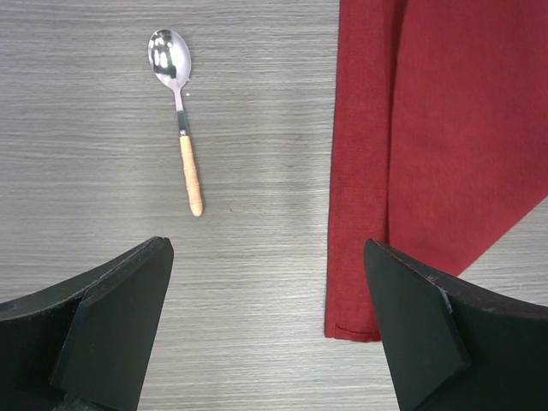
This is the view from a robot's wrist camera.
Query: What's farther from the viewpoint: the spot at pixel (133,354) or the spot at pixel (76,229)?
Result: The spot at pixel (76,229).
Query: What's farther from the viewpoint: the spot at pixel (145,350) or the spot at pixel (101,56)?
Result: The spot at pixel (101,56).
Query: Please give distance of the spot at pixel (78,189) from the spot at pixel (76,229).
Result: 3.8 centimeters.
